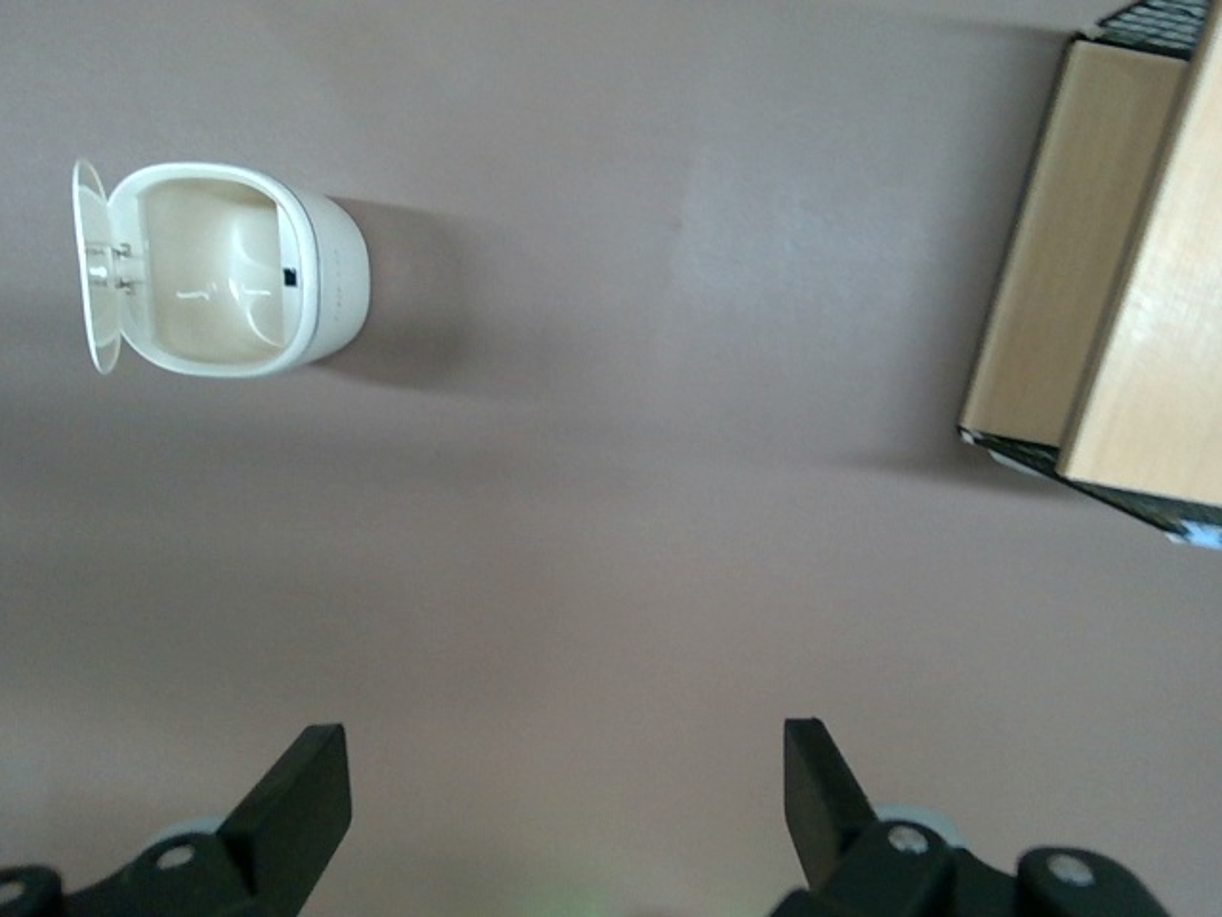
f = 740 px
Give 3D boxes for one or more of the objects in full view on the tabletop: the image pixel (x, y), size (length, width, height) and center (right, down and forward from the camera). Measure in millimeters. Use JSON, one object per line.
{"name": "white plastic trash bin", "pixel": [205, 270], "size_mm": [126, 122, 172], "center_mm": [-242, -126, 501]}

